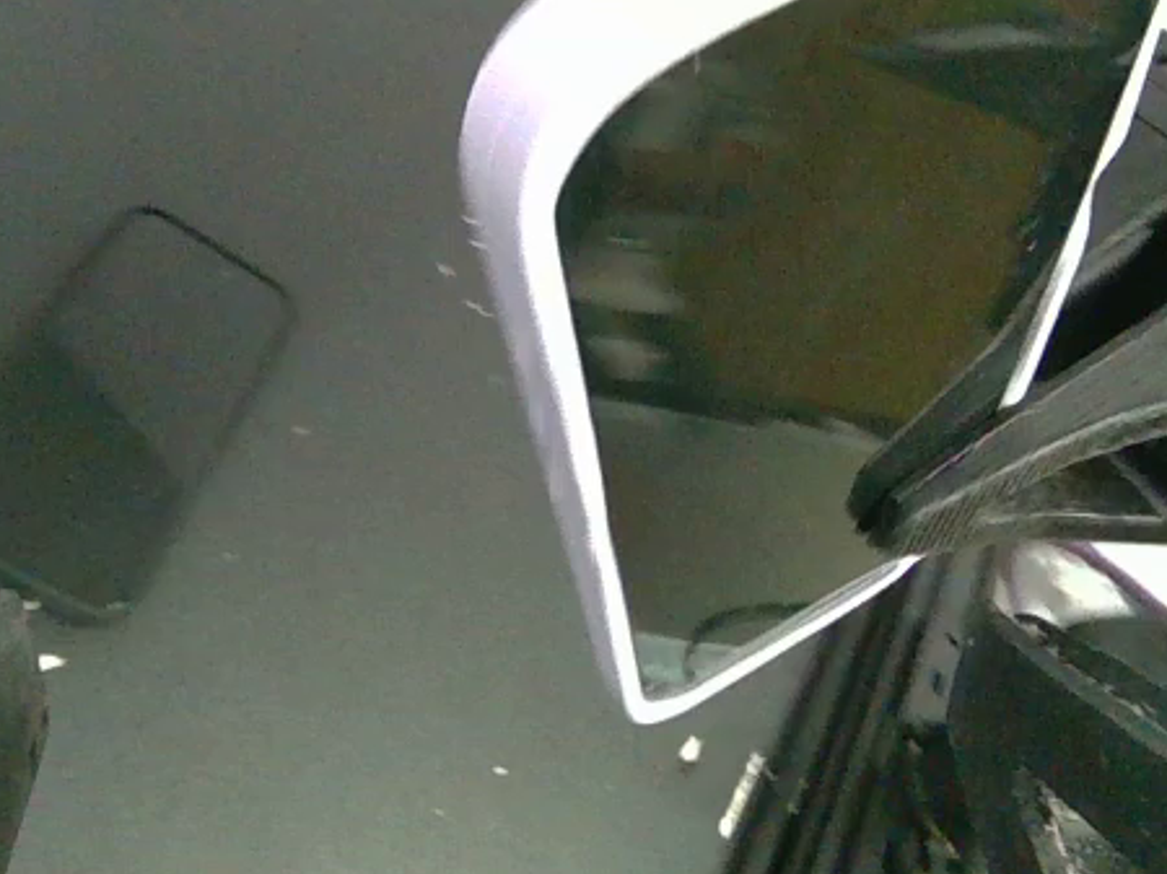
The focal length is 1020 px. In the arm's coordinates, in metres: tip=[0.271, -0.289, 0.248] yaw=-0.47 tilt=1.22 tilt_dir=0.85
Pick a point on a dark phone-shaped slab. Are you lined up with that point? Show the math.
Dark phone-shaped slab: at (97, 416)
Spot straight below the gripper: below the picture
Offset right in the picture ~ -0.008 m
Offset up in the picture ~ 0.156 m
Picture right, in the arm's axes = (cos(yaw), sin(yaw)) = (cos(-0.47), sin(-0.47)) = (0.892, -0.453)
Picture up, in the arm's axes = (-sin(yaw), cos(yaw)) = (0.453, 0.892)
Move = offset right * picture right + offset up * picture up = -0.008 * (0.892, -0.453) + 0.156 * (0.453, 0.892) = (0.064, 0.143) m
Goal = tip + move = (0.271, -0.289) + (0.064, 0.143) = (0.335, -0.146) m
Distance to move = sqrt(0.064**2 + 0.143**2) = 0.157 m
Lined up (within 0.02 m)? 0.157 >= 0.02, so no
